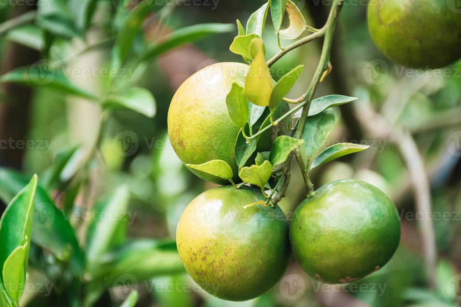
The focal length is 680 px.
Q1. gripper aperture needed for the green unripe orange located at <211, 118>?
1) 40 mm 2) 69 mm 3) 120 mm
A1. 2)

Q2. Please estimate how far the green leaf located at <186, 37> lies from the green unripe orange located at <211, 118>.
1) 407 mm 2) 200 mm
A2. 2)

